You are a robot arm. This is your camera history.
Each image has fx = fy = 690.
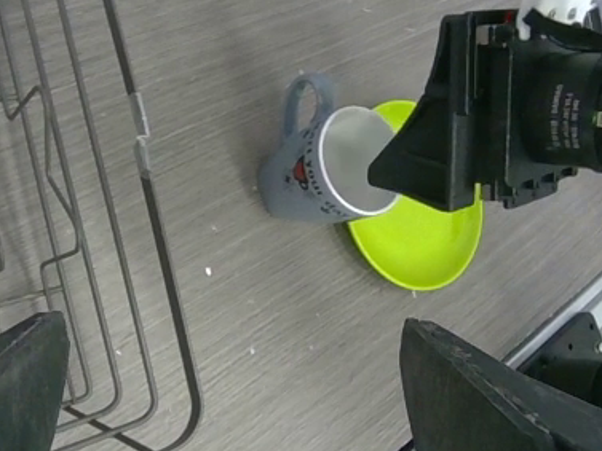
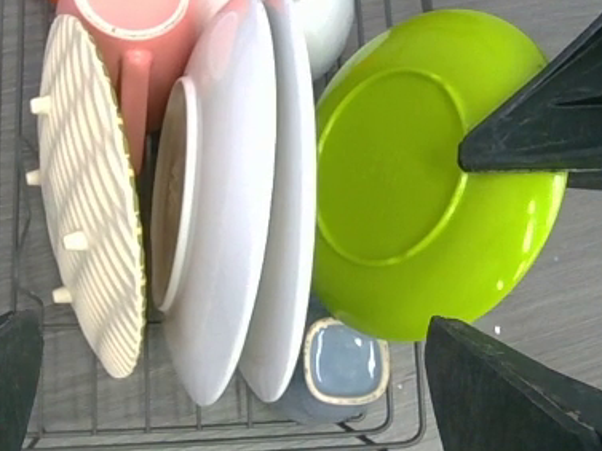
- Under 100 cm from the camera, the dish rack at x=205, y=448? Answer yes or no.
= Yes
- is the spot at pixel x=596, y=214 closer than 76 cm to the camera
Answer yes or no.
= Yes
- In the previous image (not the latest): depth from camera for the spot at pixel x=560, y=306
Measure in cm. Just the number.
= 67.3
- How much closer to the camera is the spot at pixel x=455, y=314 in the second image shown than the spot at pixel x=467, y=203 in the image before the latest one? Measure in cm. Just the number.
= 9.5
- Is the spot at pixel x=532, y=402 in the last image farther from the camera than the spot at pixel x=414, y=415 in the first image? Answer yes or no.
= No
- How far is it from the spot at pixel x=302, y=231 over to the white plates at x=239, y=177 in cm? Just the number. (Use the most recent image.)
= 3.2
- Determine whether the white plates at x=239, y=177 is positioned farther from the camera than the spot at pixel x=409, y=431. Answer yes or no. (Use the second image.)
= No
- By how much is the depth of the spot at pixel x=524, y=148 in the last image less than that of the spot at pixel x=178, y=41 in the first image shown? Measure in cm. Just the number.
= 20.8
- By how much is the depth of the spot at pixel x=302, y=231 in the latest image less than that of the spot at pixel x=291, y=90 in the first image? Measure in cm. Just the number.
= 24.9
